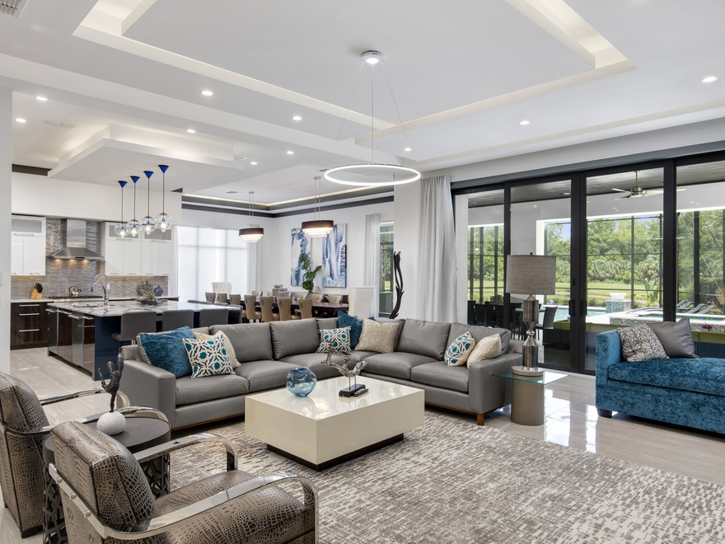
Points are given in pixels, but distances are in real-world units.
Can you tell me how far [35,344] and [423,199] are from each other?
6.68 metres

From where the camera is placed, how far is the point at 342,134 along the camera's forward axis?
18.1 feet

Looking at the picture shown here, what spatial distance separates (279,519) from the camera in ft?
6.07

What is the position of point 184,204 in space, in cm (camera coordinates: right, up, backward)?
(-421, 159, -1157)

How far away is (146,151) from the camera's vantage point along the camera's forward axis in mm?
6096

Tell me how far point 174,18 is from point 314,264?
30.4 feet

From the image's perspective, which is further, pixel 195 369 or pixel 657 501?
pixel 195 369

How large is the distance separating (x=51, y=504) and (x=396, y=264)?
5843 millimetres

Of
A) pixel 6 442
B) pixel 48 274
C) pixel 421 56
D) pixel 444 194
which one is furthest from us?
pixel 48 274

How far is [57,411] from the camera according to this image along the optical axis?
4468 millimetres

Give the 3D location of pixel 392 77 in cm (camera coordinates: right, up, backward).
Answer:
(24, 155, -389)

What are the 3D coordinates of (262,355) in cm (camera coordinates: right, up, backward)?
(-102, -85, -498)

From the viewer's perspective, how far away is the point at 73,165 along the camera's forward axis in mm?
6898

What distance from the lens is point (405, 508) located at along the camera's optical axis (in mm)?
2677

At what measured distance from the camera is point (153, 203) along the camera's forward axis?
8.97m

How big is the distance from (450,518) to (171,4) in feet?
10.8

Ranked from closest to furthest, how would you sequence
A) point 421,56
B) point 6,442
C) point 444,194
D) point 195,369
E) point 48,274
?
point 6,442 < point 421,56 < point 195,369 < point 444,194 < point 48,274

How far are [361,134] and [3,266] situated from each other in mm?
3695

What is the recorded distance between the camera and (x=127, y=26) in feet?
10.7

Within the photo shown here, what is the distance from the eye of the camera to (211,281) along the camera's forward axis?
1246cm

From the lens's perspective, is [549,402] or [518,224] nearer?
[549,402]

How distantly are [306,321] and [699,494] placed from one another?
3842 millimetres

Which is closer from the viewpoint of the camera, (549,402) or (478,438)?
(478,438)
